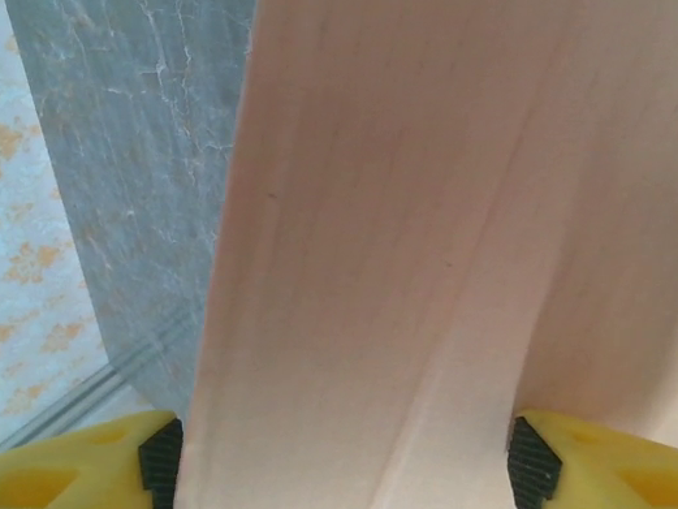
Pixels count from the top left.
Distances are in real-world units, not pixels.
how far away is pixel (545, 339) from pixel (82, 315) Answer: 59.9 cm
Estimate the distance that separates pixel (142, 487) and pixel (142, 219). Answer: 30.4 cm
What's the depth of pixel (82, 315) in this frame? Answer: 58.9 cm
What's the depth of pixel (117, 501) in this frame? Answer: 6.9 cm
From where the camera is, is pixel (479, 436) the more distant one compared to pixel (74, 330)? Return a boolean. Answer: false
